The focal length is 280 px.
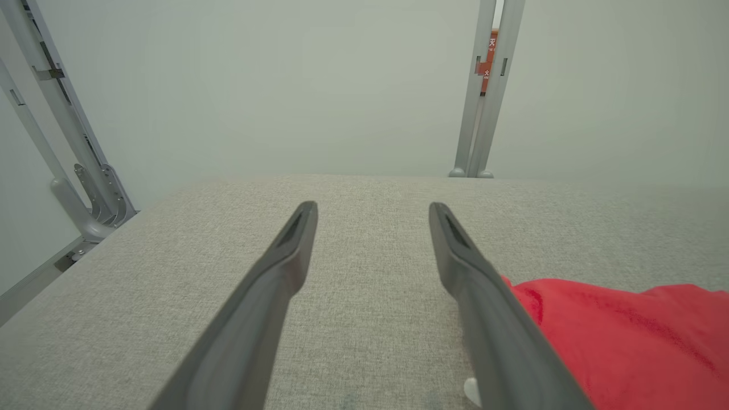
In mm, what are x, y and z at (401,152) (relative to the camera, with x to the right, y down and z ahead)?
(92, -109, 701)

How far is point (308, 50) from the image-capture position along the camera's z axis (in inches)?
23.46

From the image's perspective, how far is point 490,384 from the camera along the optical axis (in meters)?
0.06

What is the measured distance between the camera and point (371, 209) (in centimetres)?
32.8

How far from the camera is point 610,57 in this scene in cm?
54.3

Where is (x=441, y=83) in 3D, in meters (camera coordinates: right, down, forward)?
(0.169, -0.247, 0.610)

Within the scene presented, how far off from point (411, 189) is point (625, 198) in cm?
27.7

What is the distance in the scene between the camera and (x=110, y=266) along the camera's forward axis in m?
0.27

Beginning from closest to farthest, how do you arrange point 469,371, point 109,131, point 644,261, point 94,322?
1. point 469,371
2. point 94,322
3. point 644,261
4. point 109,131

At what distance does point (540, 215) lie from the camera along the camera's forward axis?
310mm

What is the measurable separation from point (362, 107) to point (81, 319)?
580 mm

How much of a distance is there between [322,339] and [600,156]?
2.542 feet

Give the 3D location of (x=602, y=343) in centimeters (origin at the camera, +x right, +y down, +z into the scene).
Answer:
(14.0, 8.7, 15.7)

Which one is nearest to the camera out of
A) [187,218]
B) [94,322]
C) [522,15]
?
[94,322]

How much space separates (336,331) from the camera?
198 mm

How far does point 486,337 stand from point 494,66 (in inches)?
25.45

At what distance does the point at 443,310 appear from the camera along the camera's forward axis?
0.21 meters

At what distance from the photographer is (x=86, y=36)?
0.60 m

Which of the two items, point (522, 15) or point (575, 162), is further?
point (575, 162)

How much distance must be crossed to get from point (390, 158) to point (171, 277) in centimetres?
55.0

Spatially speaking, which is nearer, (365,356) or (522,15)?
(365,356)

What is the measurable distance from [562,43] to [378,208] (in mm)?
538

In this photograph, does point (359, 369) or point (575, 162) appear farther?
point (575, 162)
